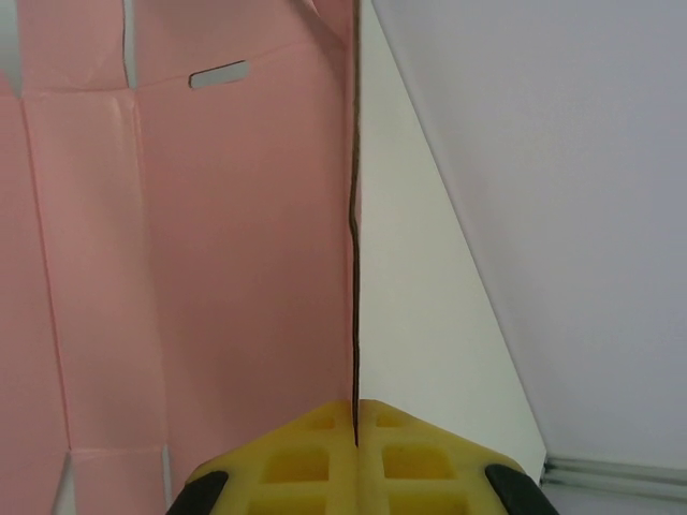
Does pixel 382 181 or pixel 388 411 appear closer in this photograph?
pixel 388 411

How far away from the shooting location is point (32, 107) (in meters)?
0.20

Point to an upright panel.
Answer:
(215, 268)

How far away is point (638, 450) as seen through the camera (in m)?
0.50

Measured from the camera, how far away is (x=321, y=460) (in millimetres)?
72

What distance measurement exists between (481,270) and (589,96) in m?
0.22

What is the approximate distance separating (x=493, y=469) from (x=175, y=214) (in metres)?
0.22

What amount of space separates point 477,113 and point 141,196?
1.183 ft

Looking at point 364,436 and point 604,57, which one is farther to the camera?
point 604,57

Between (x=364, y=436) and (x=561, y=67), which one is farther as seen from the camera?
(x=561, y=67)

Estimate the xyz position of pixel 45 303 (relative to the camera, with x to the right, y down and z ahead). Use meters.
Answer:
(-0.133, 0.020, 0.184)

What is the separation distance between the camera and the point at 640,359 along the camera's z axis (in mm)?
454

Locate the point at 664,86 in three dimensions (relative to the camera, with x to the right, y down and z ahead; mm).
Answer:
(273, -146, 355)

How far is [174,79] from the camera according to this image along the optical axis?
0.25 metres

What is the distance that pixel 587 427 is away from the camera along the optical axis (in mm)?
522

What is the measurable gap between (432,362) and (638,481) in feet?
1.15

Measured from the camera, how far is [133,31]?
0.23 m

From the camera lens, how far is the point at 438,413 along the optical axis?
40.1 cm
